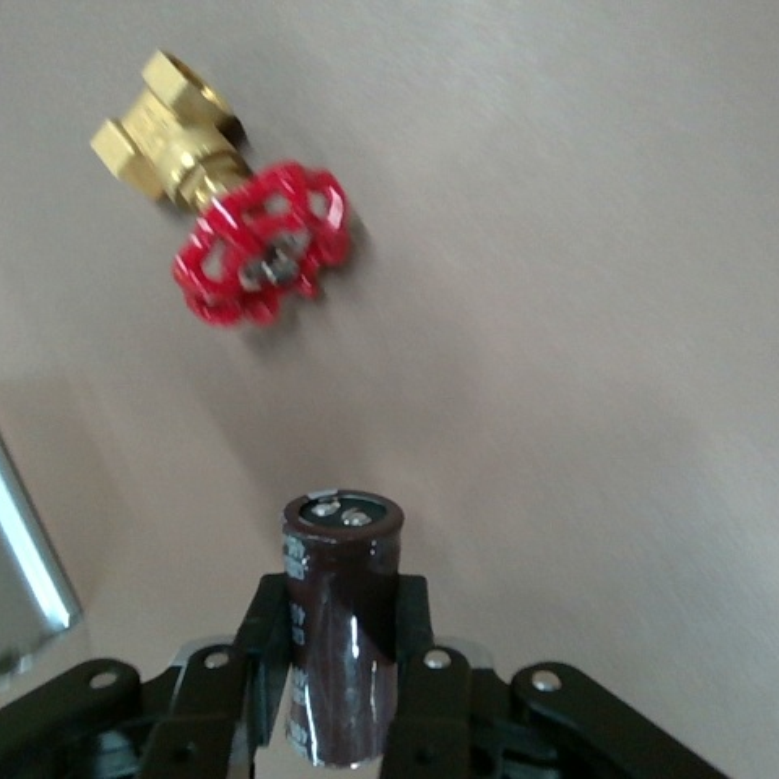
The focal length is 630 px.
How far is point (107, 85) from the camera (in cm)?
19.5
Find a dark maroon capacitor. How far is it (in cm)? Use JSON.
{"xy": [341, 534], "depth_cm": 14.2}
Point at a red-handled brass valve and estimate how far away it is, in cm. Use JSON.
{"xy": [273, 226], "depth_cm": 15.1}
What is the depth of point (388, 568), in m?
0.15
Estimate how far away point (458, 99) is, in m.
0.18
